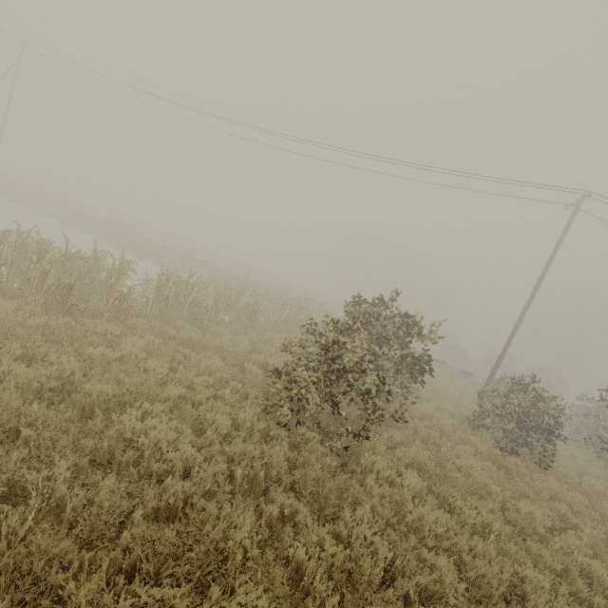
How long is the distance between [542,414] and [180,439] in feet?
37.9

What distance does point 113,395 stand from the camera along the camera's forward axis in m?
5.27

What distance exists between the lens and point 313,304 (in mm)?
21672

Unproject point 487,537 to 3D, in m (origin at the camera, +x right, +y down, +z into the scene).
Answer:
(3.61, 4.58, 5.97)

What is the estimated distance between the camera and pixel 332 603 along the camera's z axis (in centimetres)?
314

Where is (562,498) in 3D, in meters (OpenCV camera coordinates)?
(6.73, 5.05, 7.91)

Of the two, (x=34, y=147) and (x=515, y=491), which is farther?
(x=34, y=147)

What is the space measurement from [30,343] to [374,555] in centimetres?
684

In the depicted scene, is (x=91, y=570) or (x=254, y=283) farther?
(x=254, y=283)

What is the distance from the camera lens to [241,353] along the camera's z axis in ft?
29.7

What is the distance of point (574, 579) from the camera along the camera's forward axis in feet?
17.6

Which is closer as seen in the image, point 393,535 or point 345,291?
point 393,535

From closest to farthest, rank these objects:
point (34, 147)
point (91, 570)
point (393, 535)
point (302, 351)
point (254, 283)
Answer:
1. point (91, 570)
2. point (393, 535)
3. point (302, 351)
4. point (254, 283)
5. point (34, 147)

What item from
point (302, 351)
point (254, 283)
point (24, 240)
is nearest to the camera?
point (302, 351)

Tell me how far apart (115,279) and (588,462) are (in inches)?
754

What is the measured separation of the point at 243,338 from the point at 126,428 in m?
7.06

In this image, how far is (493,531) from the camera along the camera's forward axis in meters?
5.91

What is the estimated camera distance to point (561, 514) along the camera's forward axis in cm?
746

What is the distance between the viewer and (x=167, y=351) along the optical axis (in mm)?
7863

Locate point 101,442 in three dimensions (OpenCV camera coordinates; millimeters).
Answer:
(-2979, 2030, 4465)
